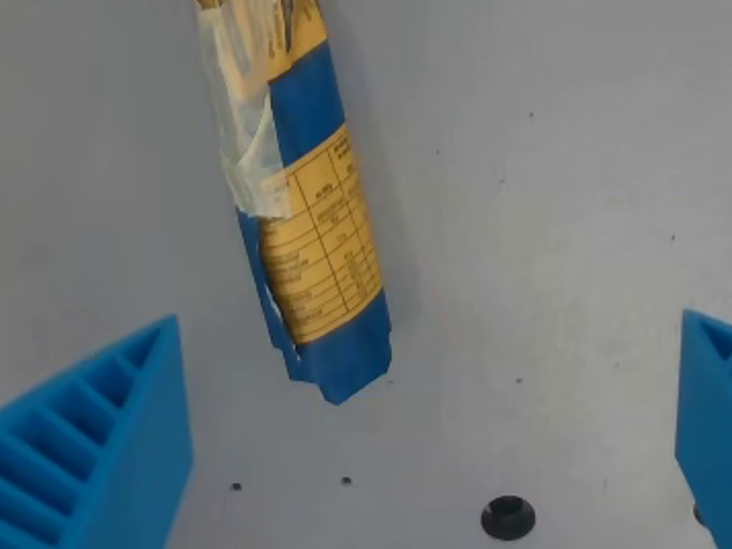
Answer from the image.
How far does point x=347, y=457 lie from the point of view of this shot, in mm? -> about 397 mm
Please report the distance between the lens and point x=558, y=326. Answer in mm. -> about 376 mm
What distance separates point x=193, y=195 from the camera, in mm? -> about 364 mm
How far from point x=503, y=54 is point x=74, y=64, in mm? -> about 118 mm
